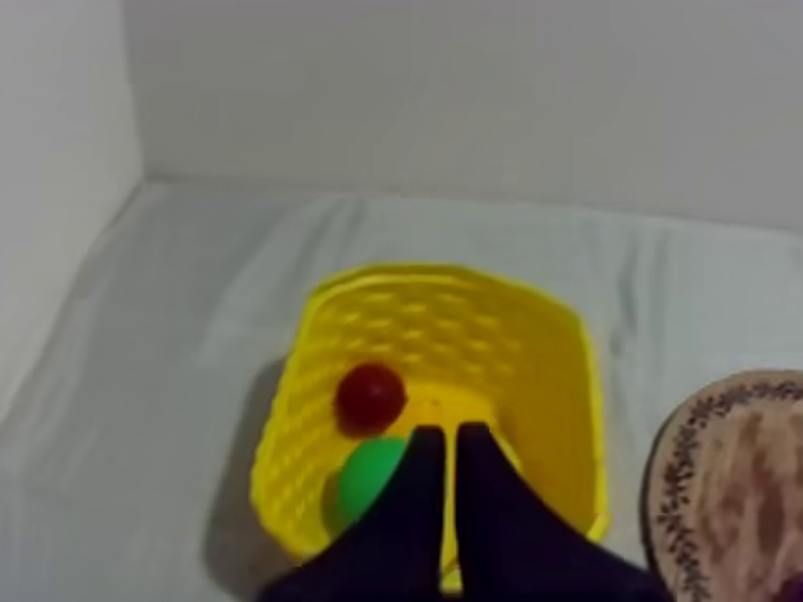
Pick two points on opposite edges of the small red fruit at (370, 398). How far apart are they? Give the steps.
Physical size ≈ 4.8 cm
Opposite edges: (336, 398), (404, 398)
Size in the image = 404 − 336 = 68 px
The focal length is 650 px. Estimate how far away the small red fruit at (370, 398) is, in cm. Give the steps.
Depth = focal length × physical size / size in the image = 650 × 4.8 / 68 = 45.9 cm
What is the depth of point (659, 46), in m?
0.590
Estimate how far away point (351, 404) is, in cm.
44.4
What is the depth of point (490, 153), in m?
0.678
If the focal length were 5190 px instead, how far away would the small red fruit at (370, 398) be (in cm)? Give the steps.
Depth = focal length × physical size / size in the image = 5190 × 4.8 / 68 = 366.4 cm
